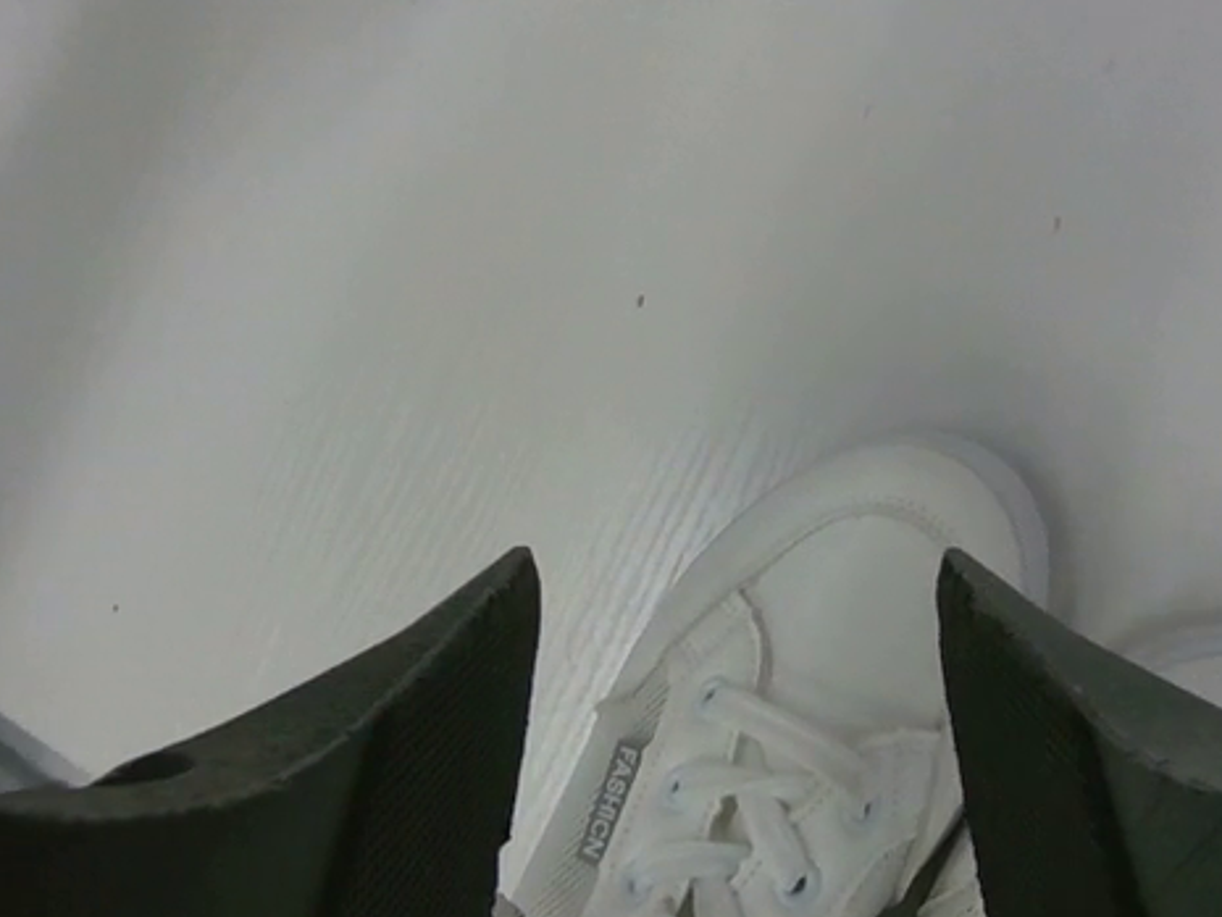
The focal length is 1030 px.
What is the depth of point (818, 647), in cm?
22.4
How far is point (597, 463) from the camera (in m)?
0.30
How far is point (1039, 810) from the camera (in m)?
0.09
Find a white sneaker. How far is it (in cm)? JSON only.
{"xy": [766, 786], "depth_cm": 20.7}
